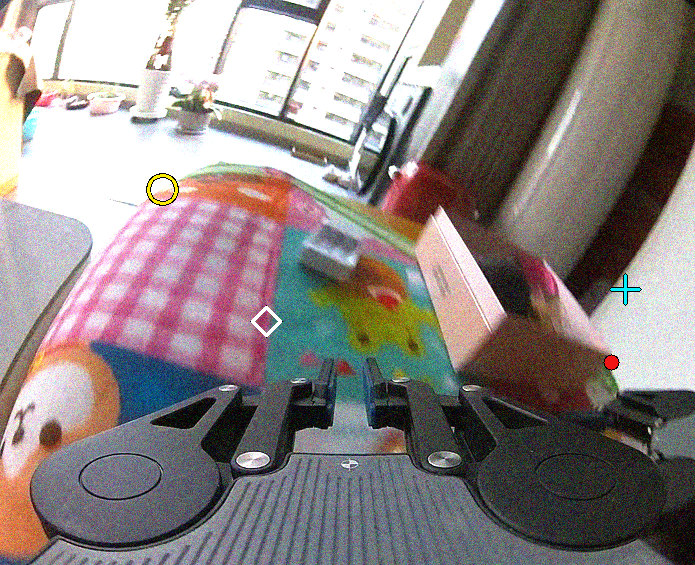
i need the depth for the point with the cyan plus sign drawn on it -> Its depth is about 61.0 cm.
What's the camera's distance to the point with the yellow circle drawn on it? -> The depth is 31.4 cm.
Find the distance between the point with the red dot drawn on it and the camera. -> Roughly 59.1 cm from the viewpoint.
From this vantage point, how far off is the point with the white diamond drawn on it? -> It's 21.4 cm away.
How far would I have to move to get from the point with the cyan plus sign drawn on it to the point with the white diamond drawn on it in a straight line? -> Close to 86.2 cm.
